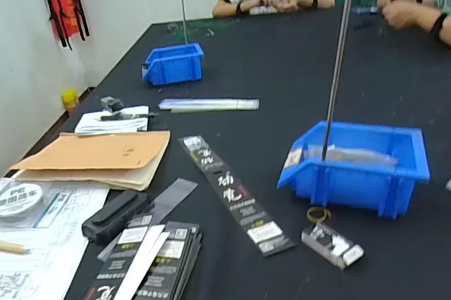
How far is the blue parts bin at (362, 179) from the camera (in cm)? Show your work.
Edge pixels: (284, 163), (430, 175)
Actual span ≈ 21.8 cm
Apparent span = √((430 - 284)² + (175 - 163)²) = 146 px
Focal length ≈ 350 px
Depth = focal length · actual span / apparent span = 350 · 21.8 / 146 = 52.3 cm
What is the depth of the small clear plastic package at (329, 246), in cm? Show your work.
Edge pixels: (304, 229), (356, 261)
Actual span ≈ 7.6 cm
Apparent span = √((356 - 304)² + (261 - 229)²) = 61 px
Depth = focal length · actual span / apparent span = 350 · 7.6 / 61 = 43.6 cm
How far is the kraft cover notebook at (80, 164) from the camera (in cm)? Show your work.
Edge pixels: (9, 168), (160, 163)
Actual span ≈ 28.7 cm
Apparent span = √((160 - 9)² + (168 - 163)²) = 151 px
Depth = focal length · actual span / apparent span = 350 · 28.7 / 151 = 66.5 cm
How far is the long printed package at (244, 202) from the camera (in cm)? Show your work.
Edge pixels: (184, 137), (282, 251)
Actual span ≈ 25.1 cm
Apparent span = √((282 - 184)² + (251 - 137)²) = 150 px
Depth = focal length · actual span / apparent span = 350 · 25.1 / 150 = 58.6 cm
